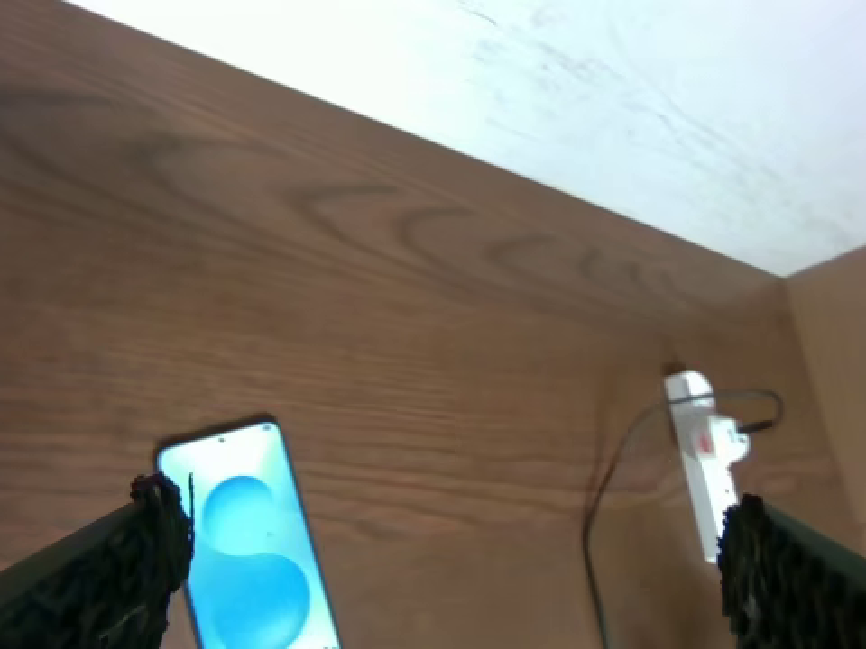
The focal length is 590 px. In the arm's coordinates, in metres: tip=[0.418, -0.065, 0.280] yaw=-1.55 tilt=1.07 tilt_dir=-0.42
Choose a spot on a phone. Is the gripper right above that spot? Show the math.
Phone: pixel (257, 588)
Spot straight below the gripper: (111, 585)
Error right in the picture ~ 0.074 m
Error up in the picture ~ 0.000 m
Picture right, in the arm's axes = (cos(yaw), sin(yaw)) = (cos(-1.55), sin(-1.55)) = (0.021, -1.000)
Picture up, in the arm's axes = (-sin(yaw), cos(yaw)) = (1.000, 0.021)
Move = error right * picture right + error up * picture up = 0.074 * (0.021, -1.000) + 0.000 * (1.000, 0.021) = (0.002, -0.074) m
Target = tip + move = (0.418, -0.065) + (0.002, -0.074) = (0.420, -0.139) m
Distance to move = sqrt(0.002**2 + (-0.074)**2) = 0.074 m
Lined up (within 0.02 m)? 0.074 >= 0.02, so no
